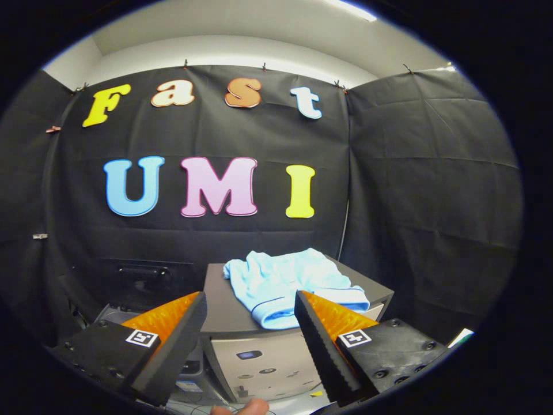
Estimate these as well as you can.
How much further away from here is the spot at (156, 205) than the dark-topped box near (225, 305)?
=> The distance from the camera to the spot at (156, 205) minus the distance to the dark-topped box near (225, 305) comes out to 44.1cm.
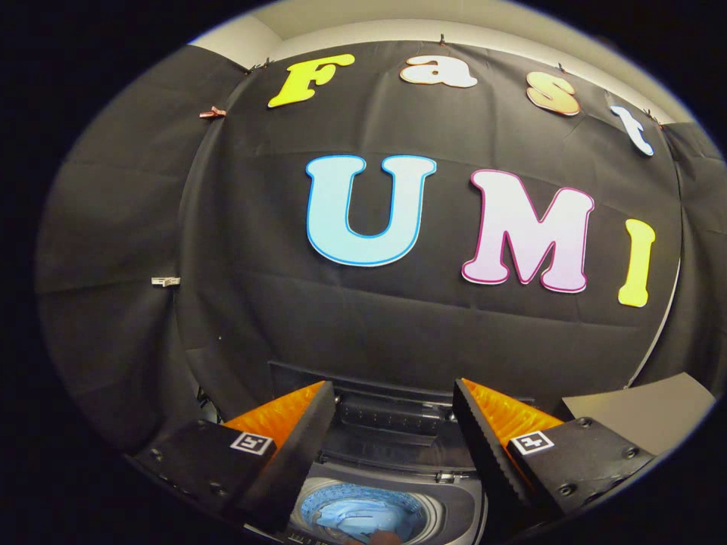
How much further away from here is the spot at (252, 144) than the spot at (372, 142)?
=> The distance from the camera to the spot at (252, 144) minus the distance to the spot at (372, 142) comes out to 9.4cm.
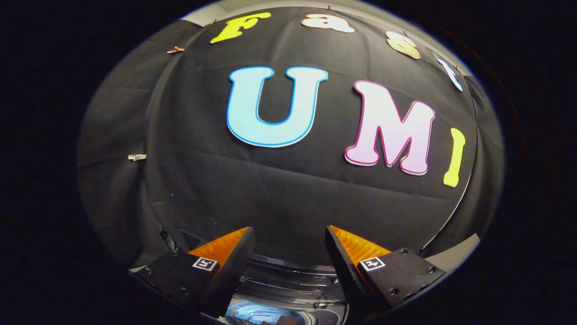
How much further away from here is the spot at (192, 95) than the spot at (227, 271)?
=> The distance from the camera to the spot at (192, 95) minus the distance to the spot at (227, 271) comes out to 36.4cm.
